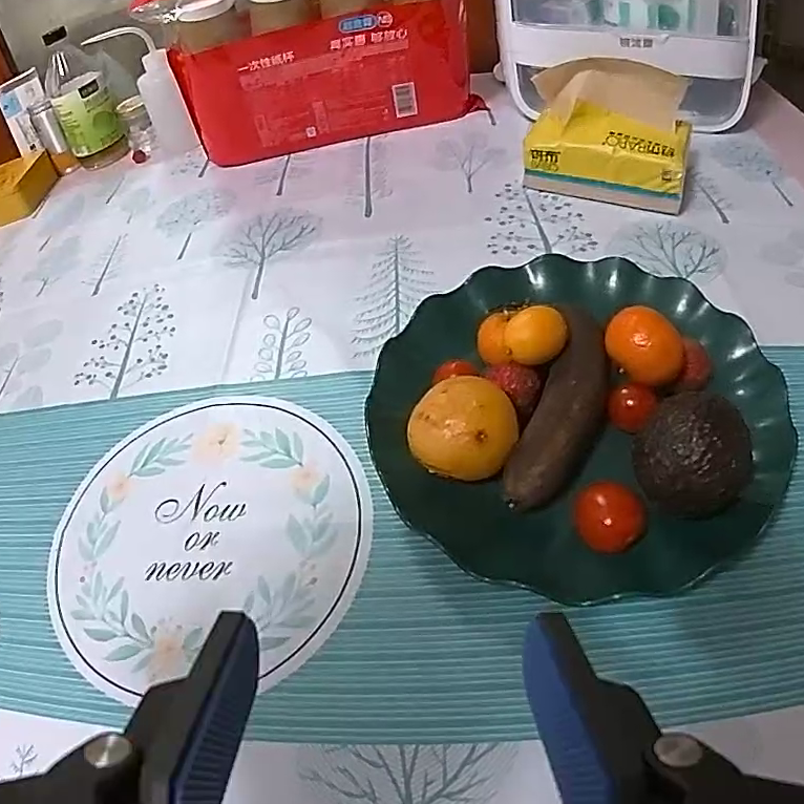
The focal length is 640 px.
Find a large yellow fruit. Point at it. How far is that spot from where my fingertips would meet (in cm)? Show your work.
Where the fingertips would meet: at (394, 635), depth ≈ 12.9 cm
Large yellow fruit: at (460, 430), depth ≈ 30.4 cm
Ahead = object depth − fingertip depth = 30.4 − 12.9 = 17.5 cm
Right of the fingertips ≈ 3.2 cm
Down from the fingertips ≈ -5.0 cm
Distance = √(ahead² + right² + down²) = √(17.5² + 3.2² + (-5.0)²) = 18.5 cm
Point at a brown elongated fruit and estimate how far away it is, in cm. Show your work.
Location: (565, 425)
Edges: (538, 404), (602, 426)
Size in pixels = √((602 − 538)² + (426 − 404)²) = 68 px
Physical size ≈ 3.5 cm
Depth = focal length × physical size ÷ size in pixels = 640 × 3.5 ÷ 68 = 32.9 cm
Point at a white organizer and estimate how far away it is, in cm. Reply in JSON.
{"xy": [530, 4], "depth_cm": 47.5}
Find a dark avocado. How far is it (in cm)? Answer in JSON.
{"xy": [693, 453], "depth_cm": 26.9}
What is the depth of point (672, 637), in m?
0.274
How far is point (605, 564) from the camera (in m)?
0.289
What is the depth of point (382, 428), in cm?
34.3
